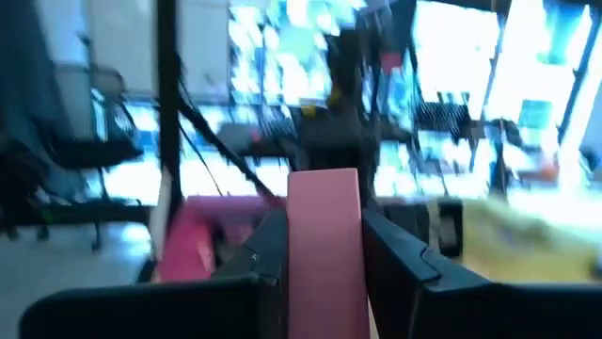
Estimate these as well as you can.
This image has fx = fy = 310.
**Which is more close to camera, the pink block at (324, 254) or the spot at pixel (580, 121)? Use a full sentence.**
In this photo, of the pink block at (324, 254) and the spot at pixel (580, 121), the one closer to the camera is the pink block at (324, 254).

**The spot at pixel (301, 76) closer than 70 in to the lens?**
no

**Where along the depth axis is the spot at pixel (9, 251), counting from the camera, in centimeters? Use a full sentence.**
In this image, the depth of the spot at pixel (9, 251) is roughly 180.5 cm.

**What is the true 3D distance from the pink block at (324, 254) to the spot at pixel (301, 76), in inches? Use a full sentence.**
As the crow flies, the pink block at (324, 254) to the spot at pixel (301, 76) is 127.4 in.

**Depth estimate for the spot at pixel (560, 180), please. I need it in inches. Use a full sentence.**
The spot at pixel (560, 180) has a depth from the camera of 152.5 in.

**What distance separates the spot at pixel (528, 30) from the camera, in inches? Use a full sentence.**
Measured from the camera, the spot at pixel (528, 30) is 133.8 in away.

